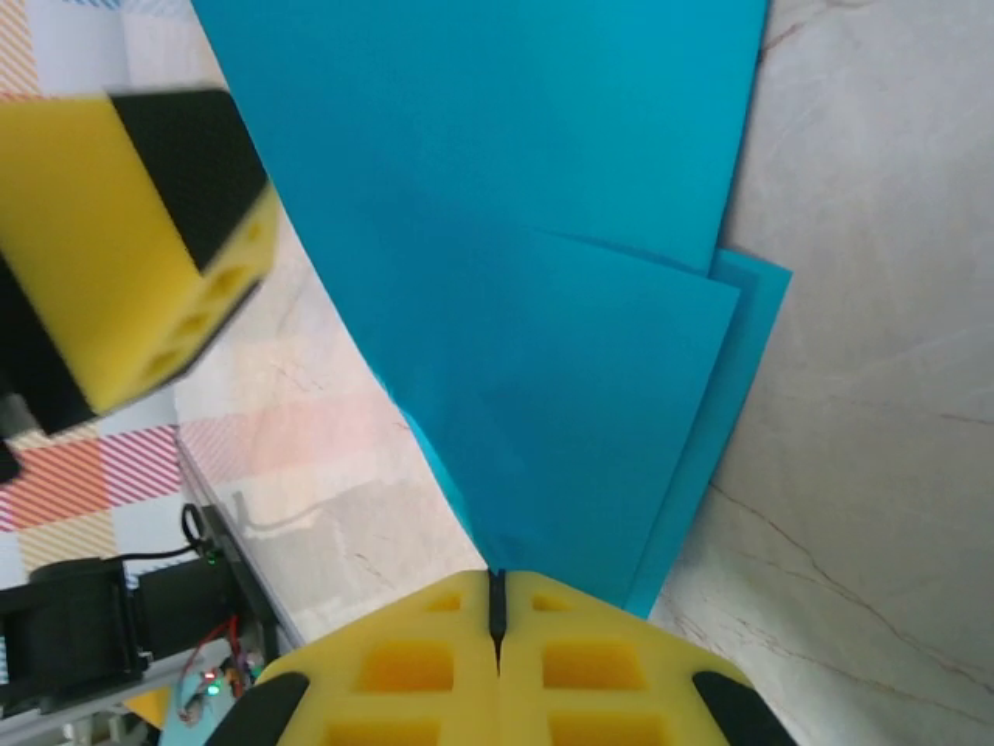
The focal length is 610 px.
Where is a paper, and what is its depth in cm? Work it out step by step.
Position in the image: (578, 117)
Edge pixels: (253, 135), (740, 135)
Size in the image = 740 - 253 = 487 px
True size ≈ 6.8 cm
Distance from the camera = focal length · true size / size in the image = 610 · 6.8 / 487 = 8.5 cm
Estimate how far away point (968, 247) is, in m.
0.064
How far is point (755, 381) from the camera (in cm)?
8.6
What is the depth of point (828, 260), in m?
0.076
